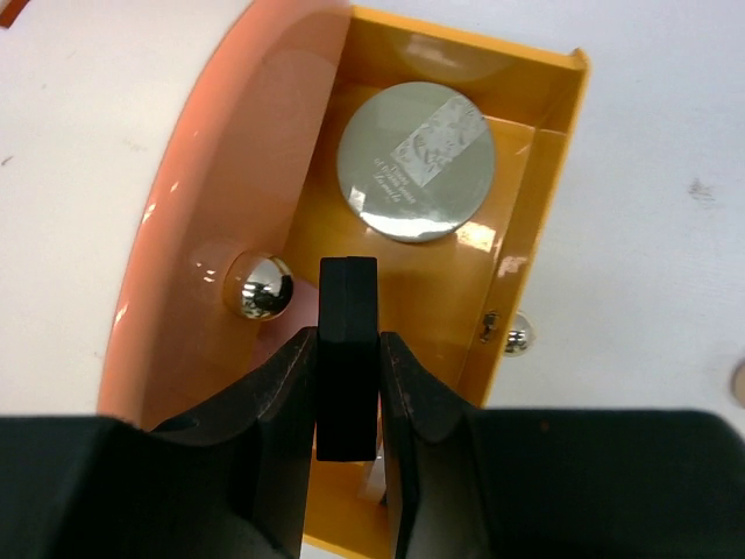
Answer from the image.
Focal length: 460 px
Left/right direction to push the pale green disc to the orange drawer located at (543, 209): right.
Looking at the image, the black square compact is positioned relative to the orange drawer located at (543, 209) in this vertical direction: down.
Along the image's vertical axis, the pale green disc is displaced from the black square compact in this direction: up.
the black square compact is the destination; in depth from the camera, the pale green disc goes closer
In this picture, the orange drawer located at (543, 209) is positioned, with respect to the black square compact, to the right.
